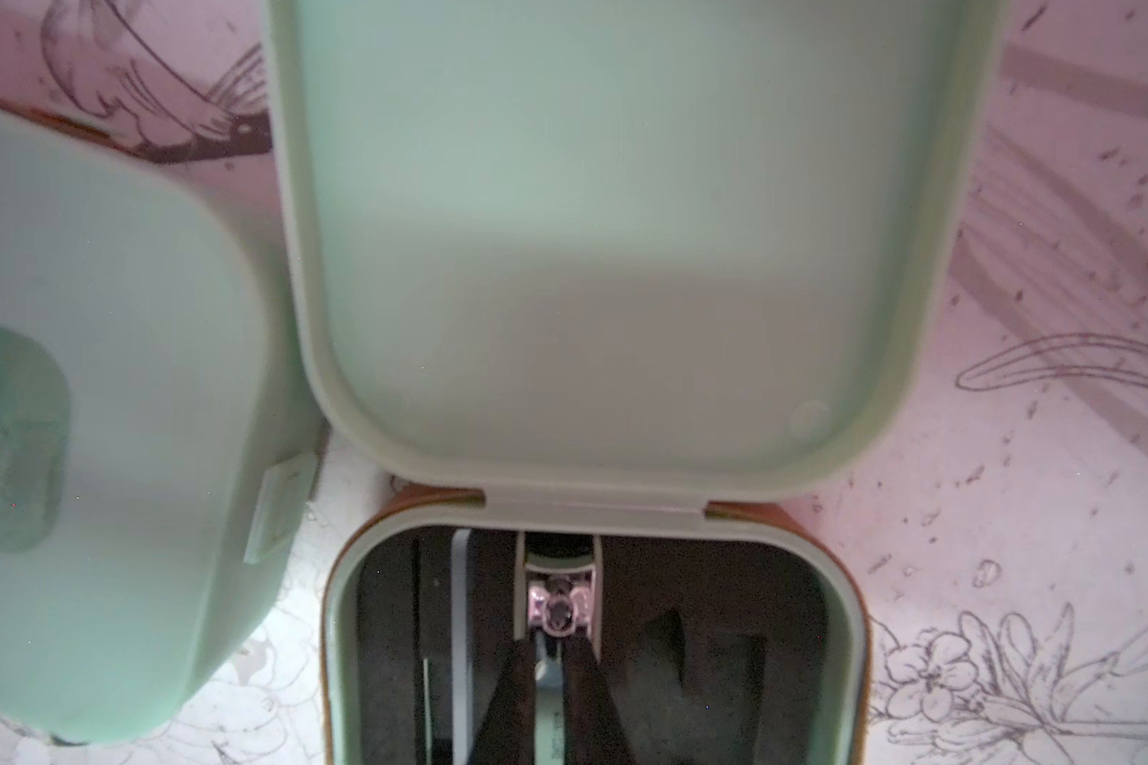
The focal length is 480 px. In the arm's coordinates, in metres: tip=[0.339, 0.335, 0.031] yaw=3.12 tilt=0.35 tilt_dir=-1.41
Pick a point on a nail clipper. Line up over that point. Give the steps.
Nail clipper: at (558, 602)
Going straight down, the gripper lands at: (551, 656)
Gap right in the picture ~ 0.002 m
Gap up in the picture ~ 0.012 m
Picture right, in the arm's axes = (cos(yaw), sin(yaw)) = (cos(3.12), sin(3.12)) = (-1.000, 0.022)
Picture up, in the arm's axes = (-sin(yaw), cos(yaw)) = (-0.022, -1.000)
Move = gap right * picture right + gap up * picture up = 0.002 * (-1.000, 0.022) + 0.012 * (-0.022, -1.000) = (-0.002, -0.012) m
New position = tip + move = (0.339, 0.335) + (-0.002, -0.012) = (0.337, 0.323) m
Length of the move = sqrt((-0.002)**2 + (-0.012)**2) = 0.012 m
Already lined up (within 0.02 m)? 0.012 < 0.02, so yes
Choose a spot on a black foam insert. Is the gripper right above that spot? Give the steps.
Black foam insert: at (687, 680)
Going straight down, the gripper lands at: (551, 656)
Gap right in the picture ~ 0.030 m
Gap up in the picture ~ -0.007 m
Picture right, in the arm's axes = (cos(yaw), sin(yaw)) = (cos(3.12), sin(3.12)) = (-1.000, 0.022)
Picture up, in the arm's axes = (-sin(yaw), cos(yaw)) = (-0.022, -1.000)
Move = gap right * picture right + gap up * picture up = 0.030 * (-1.000, 0.022) + (-0.007) * (-0.022, -1.000) = (-0.030, 0.008) m
New position = tip + move = (0.339, 0.335) + (-0.030, 0.008) = (0.309, 0.343) m
Length of the move = sqrt((-0.030)**2 + 0.008**2) = 0.031 m
Lined up (within 0.02 m)? 0.031 >= 0.02, so no
